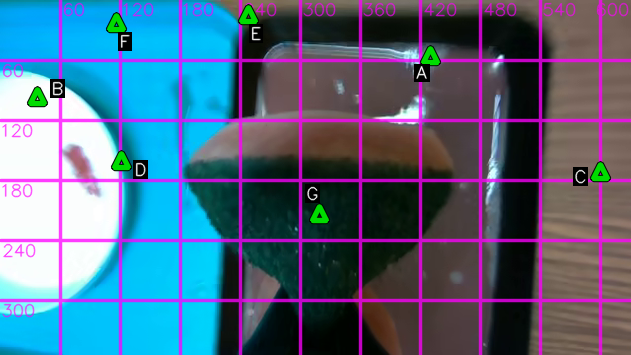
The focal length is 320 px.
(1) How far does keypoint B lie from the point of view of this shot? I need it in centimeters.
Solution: Around 26.0 cm.
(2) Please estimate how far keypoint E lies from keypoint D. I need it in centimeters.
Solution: Around 15.1 cm.
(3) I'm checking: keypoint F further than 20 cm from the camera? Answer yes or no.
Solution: Yes.
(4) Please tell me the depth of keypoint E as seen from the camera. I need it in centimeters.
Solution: Around 24.2 cm.
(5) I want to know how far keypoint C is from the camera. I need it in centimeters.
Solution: Around 21.0 cm.
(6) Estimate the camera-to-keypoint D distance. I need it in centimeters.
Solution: Around 25.2 cm.
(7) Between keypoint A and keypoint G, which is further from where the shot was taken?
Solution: Keypoint A.
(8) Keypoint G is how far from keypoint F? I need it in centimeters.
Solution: Around 28.0 cm.
